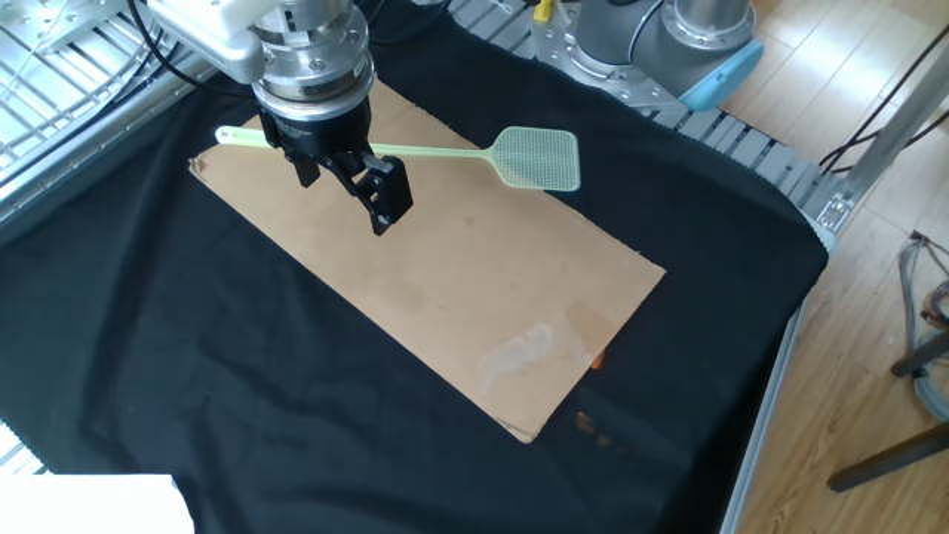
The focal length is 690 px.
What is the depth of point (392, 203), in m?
0.57
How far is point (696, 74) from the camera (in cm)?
86.4
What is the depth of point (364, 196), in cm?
58.0
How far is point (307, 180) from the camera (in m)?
0.65
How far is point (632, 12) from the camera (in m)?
0.90
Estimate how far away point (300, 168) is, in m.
0.63
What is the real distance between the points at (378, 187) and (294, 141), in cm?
7.3
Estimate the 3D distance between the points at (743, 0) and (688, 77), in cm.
12.1
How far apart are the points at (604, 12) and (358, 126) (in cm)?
53.2
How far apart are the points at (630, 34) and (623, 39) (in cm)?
1.5
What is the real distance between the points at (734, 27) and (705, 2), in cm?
5.5
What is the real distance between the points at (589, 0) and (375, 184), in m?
0.55
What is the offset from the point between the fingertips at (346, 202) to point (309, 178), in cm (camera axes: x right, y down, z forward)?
-3.6, -2.3, 0.5
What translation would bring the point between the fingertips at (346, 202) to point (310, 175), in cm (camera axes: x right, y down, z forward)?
-3.5, -2.6, 0.5
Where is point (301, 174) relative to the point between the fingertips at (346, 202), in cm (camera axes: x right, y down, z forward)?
-4.0, -2.6, -0.8
